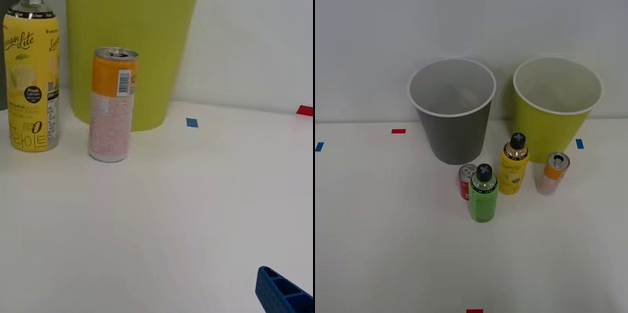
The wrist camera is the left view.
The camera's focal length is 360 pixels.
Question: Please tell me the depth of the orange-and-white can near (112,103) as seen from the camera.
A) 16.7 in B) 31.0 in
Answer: A)

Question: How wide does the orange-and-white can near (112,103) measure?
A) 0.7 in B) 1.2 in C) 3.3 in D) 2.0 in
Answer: D)

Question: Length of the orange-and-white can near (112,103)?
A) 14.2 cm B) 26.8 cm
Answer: A)

